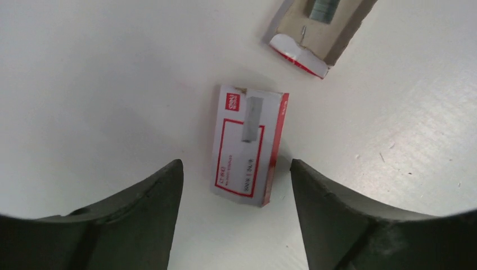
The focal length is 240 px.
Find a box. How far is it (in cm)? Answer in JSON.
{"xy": [252, 109], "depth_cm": 13.5}
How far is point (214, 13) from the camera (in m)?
0.148
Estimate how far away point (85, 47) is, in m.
0.169
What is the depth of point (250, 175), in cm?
14.0
